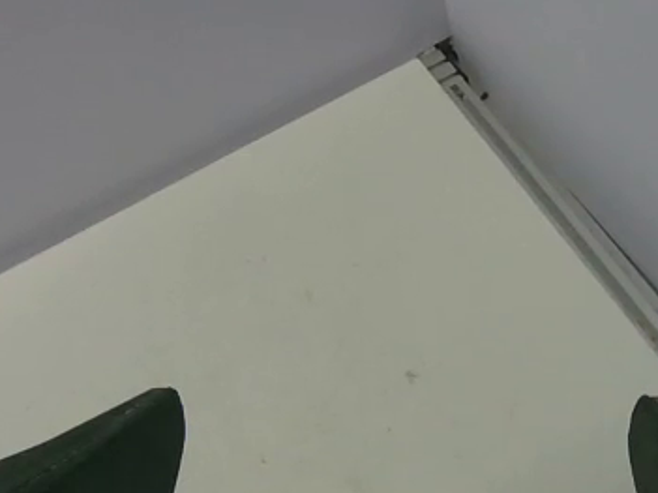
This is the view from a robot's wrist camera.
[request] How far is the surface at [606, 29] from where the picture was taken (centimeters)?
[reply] 52.5 cm
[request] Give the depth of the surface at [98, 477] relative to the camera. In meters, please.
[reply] 0.110 m
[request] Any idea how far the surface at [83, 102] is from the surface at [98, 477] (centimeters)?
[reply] 75.9 cm
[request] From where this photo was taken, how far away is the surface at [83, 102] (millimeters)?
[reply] 815 mm
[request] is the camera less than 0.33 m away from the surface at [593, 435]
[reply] no
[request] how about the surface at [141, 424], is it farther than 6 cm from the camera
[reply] yes
